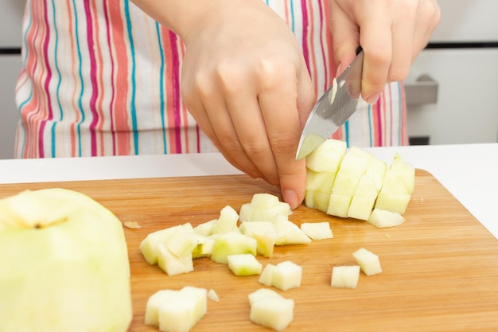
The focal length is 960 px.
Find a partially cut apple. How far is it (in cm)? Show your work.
Pixel: (356, 182)
Edges: (307, 174), (413, 190)
Size in pixels = √((413 - 307)² + (190 - 174)²) = 107 px
True size ≈ 6.9 cm
Depth = focal length · true size / size in pixels = 960 · 6.9 / 107 = 61.9 cm
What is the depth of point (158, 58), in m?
0.785
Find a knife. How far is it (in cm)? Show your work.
Pixel: (332, 107)
Edges: (297, 159), (363, 52)
Size in pixels = √((363 - 297)² + (159 - 52)²) = 126 px
True size ≈ 8.2 cm
Depth = focal length · true size / size in pixels = 960 · 8.2 / 126 = 62.5 cm
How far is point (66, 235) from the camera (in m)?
0.466
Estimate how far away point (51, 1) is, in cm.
77.8
